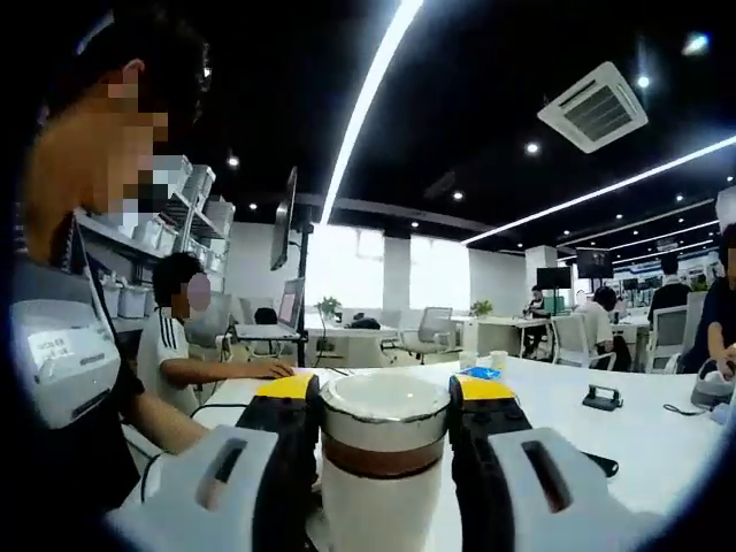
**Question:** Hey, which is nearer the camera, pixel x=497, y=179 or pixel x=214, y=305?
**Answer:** Pixel x=214, y=305.

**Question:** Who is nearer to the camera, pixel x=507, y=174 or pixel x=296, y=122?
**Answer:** Pixel x=296, y=122.

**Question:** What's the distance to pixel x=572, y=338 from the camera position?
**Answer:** 5 feet.

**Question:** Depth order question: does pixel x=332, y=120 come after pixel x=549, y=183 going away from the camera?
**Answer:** No.

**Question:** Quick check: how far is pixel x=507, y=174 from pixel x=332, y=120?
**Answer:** 8 feet.

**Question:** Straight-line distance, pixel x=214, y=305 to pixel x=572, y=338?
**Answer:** 10 feet.

